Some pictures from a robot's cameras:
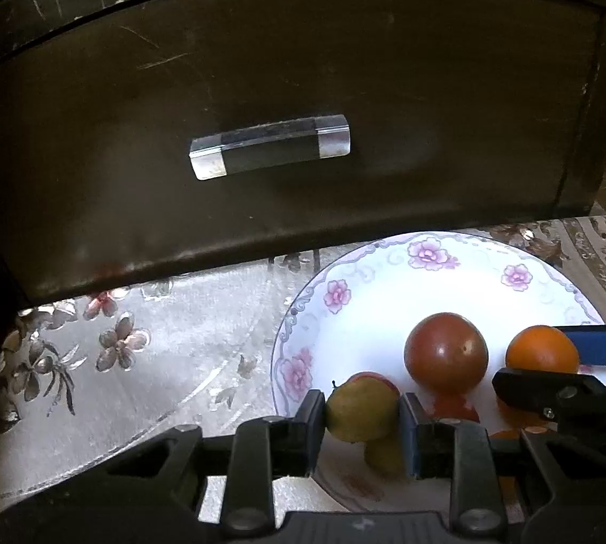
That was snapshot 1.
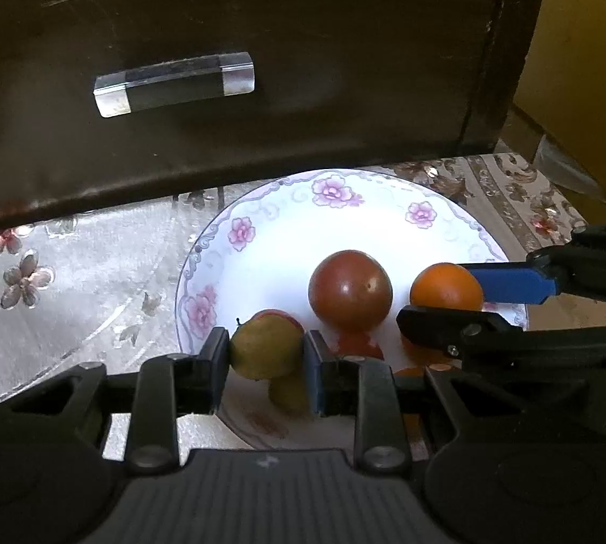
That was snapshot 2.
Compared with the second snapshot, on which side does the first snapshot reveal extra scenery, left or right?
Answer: left
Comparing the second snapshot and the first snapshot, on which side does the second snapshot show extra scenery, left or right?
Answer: right
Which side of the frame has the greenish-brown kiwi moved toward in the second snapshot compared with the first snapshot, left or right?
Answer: left
